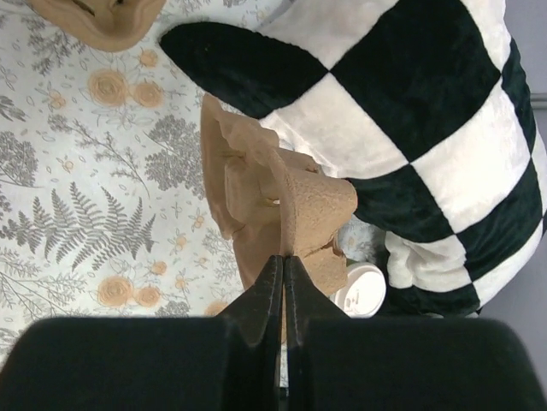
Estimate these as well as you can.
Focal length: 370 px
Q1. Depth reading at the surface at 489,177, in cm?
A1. 45.4

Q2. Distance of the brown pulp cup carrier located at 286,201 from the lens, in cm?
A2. 14.8

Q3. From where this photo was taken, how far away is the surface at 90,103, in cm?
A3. 40.2

